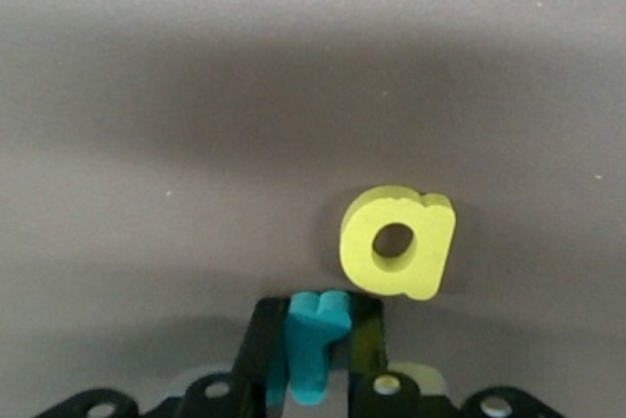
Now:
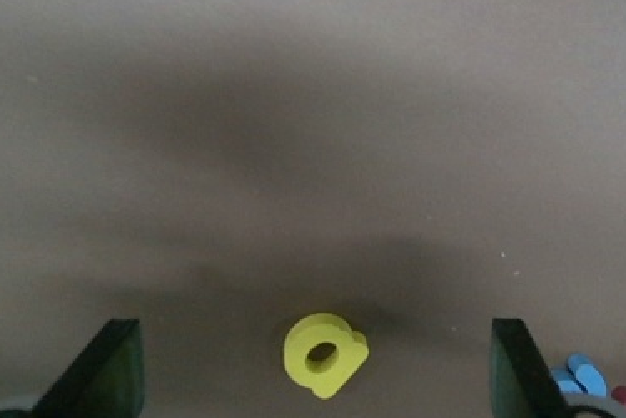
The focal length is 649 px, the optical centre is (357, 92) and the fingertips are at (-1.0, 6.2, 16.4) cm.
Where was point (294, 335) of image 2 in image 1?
[346, 224]
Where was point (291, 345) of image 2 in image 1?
[345, 239]
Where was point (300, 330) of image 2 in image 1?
[351, 215]
